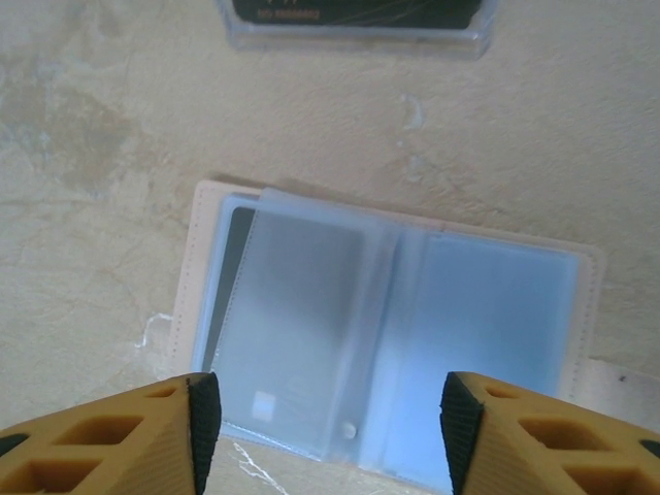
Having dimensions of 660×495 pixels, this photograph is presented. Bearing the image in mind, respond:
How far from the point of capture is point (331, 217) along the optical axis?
0.518 ft

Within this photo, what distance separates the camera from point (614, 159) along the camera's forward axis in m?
0.150

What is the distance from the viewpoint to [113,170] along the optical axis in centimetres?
18.3

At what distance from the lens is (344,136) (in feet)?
0.546

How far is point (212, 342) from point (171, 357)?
24 mm

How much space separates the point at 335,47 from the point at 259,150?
53mm

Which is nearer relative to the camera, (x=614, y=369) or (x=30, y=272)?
(x=614, y=369)

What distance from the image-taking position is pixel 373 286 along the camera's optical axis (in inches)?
6.20

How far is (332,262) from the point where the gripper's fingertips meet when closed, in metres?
0.071

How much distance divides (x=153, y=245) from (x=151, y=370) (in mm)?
56

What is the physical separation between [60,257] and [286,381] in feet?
0.395

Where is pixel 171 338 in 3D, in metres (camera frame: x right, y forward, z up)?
(-0.069, 0.178, -0.041)

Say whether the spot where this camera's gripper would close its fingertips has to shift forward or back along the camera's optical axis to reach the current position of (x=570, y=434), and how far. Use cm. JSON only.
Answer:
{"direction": "back", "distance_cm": 2.4}

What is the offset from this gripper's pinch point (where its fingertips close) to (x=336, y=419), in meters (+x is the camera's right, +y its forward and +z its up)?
(0.003, 0.070, -0.037)

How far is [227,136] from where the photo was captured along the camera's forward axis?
0.175 m

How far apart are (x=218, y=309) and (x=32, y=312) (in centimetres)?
9.6

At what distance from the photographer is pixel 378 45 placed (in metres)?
0.164

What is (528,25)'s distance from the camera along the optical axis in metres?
0.155

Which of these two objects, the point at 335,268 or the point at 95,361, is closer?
the point at 335,268

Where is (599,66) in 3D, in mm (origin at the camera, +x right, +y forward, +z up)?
(102, 151, 67)

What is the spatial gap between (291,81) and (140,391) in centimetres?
13.5

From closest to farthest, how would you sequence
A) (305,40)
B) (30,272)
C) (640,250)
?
(640,250)
(305,40)
(30,272)

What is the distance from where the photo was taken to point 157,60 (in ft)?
0.592

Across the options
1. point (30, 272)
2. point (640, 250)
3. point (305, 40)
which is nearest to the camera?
point (640, 250)

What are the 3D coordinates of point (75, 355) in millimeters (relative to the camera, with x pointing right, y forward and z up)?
(-116, 186, -51)

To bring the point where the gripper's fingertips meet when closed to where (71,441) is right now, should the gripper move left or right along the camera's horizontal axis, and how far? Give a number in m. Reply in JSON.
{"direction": "left", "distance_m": 0.042}
